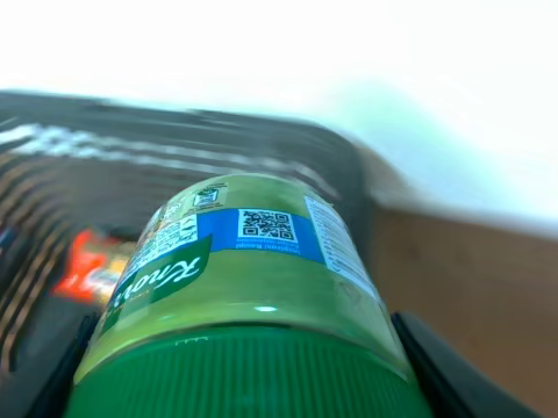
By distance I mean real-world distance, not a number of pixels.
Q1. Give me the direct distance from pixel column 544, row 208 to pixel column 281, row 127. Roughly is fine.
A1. Roughly 0.45 meters

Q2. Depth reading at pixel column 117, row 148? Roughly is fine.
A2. Roughly 0.42 meters

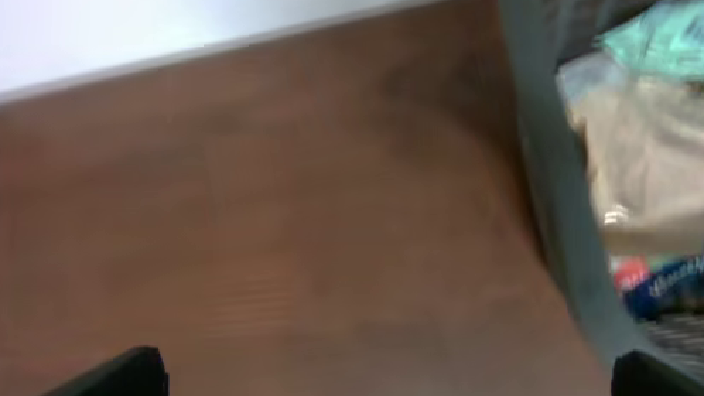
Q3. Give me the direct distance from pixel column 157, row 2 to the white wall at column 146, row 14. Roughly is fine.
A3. Roughly 0.03 meters

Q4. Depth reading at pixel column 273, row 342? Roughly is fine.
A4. Roughly 0.48 meters

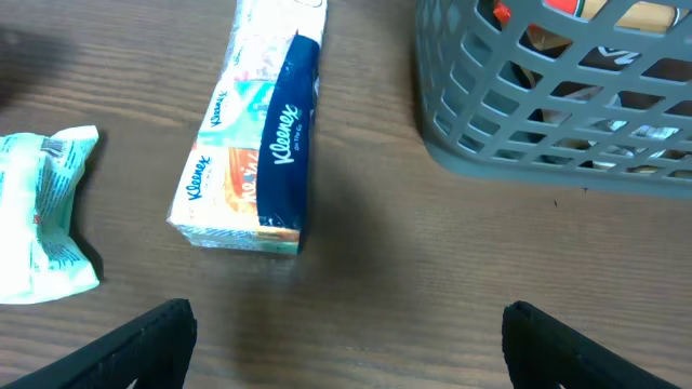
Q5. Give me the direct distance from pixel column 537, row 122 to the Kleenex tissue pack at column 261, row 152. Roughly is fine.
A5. Roughly 0.17 meters

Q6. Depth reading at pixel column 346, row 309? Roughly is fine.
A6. Roughly 0.24 meters

